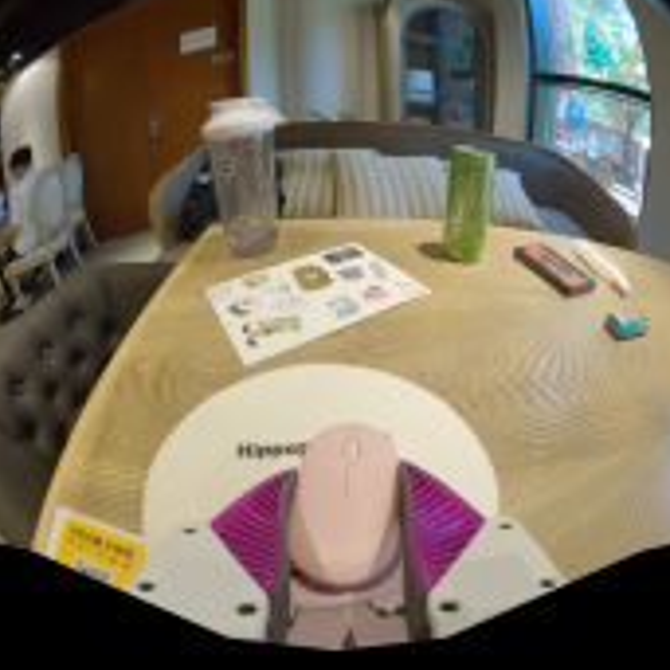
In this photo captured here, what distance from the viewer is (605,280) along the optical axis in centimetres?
40.5

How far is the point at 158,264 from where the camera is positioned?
25.07 inches

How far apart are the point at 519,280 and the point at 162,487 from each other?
1.452 feet

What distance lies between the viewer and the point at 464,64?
2070 millimetres

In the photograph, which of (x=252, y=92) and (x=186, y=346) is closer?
(x=186, y=346)

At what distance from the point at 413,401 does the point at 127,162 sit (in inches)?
131.04

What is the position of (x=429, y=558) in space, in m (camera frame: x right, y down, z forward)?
(0.027, 0.063, 0.079)

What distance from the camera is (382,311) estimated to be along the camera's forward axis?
34.1cm

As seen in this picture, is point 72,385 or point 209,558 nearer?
point 209,558

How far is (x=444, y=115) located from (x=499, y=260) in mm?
2336

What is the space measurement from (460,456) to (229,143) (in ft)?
1.28

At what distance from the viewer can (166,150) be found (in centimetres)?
242.2

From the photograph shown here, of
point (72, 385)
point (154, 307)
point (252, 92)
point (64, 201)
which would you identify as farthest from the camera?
point (252, 92)

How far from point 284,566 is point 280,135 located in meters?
1.58

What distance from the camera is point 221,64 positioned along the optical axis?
2033mm

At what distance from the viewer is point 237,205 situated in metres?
0.40

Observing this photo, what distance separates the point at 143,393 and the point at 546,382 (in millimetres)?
354

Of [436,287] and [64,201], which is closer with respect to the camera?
[436,287]

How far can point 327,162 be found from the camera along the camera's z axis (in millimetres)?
1224

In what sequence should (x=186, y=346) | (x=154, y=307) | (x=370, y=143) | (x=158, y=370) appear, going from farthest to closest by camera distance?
(x=370, y=143)
(x=154, y=307)
(x=186, y=346)
(x=158, y=370)

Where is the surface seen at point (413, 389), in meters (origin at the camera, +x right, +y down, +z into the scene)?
(0.060, 0.042, 0.256)

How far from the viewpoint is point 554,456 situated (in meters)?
0.20

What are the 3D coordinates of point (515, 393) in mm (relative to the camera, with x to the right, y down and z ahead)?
(148, 48, 251)
